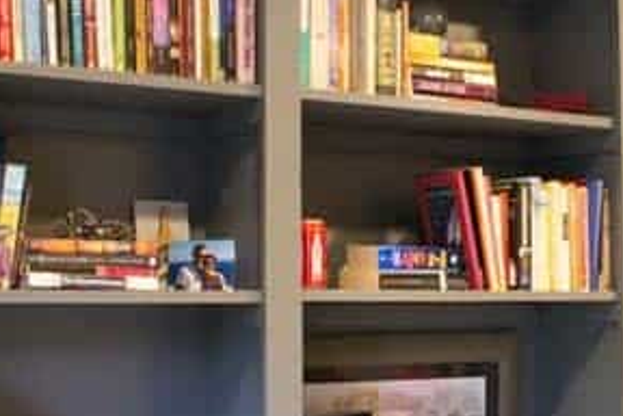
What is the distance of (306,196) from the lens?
2.77 metres

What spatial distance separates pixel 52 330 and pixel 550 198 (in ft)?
3.62

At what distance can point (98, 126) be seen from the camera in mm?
2549

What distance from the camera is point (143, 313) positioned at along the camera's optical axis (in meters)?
2.57

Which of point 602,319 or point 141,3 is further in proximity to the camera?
point 602,319

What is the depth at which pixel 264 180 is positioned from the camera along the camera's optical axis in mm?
2357

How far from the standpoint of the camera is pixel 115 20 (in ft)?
7.66

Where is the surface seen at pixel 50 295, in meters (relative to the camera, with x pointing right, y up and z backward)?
(-0.45, -0.15, -2.19)

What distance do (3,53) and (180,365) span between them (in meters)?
0.75

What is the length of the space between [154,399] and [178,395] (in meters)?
0.05

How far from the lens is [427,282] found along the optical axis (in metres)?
2.59

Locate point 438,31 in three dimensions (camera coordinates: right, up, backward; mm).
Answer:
(286, 398, -2765)

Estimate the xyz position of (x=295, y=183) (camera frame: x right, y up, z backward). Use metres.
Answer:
(-0.03, 0.05, -2.38)

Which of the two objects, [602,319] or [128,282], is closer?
[128,282]

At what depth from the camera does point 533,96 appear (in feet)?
10.0

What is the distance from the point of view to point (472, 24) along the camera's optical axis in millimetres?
3018

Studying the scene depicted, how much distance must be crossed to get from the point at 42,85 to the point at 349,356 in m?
0.91

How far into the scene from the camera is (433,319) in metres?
2.89

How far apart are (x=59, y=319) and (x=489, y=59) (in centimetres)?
115

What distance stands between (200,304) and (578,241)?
0.91 m
